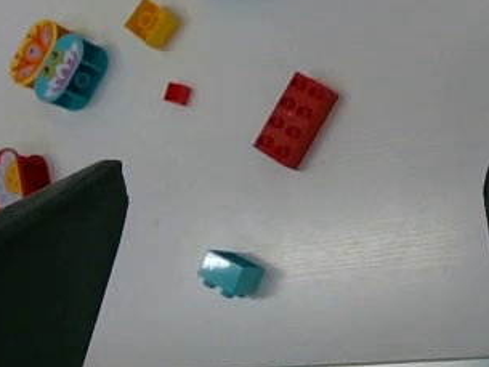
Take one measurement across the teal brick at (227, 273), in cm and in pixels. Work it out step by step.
Real size ≈ 4.2 cm
Endpoints: (202, 262), (258, 286)
Apparent size = √((258 − 202)² + (286 − 262)²) = 61 px
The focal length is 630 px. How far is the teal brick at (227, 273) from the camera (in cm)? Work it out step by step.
Distance from the camera = focal length × real size / apparent size = 630 × 4.2 / 61 = 43.4 cm
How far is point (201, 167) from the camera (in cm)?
48.9
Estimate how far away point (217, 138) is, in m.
0.491
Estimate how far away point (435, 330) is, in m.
0.392
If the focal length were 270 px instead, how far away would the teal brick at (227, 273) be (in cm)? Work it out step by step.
Distance from the camera = focal length × real size / apparent size = 270 × 4.2 / 61 = 18.6 cm
